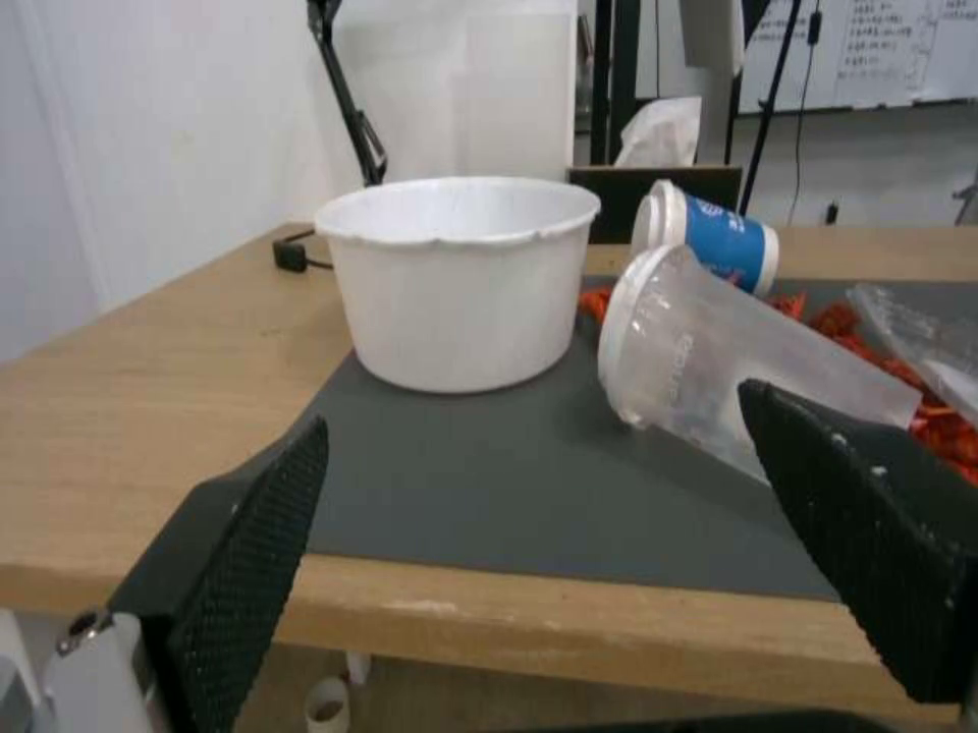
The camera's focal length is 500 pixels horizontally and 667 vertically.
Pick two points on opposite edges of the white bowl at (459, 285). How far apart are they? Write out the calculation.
True span ≈ 17.5 cm
Opposite edges: (339, 285), (579, 285)
Span in pixels = 579 − 339 = 240 px
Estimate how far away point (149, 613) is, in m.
0.06
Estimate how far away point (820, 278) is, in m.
0.55
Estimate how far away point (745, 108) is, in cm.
231.0
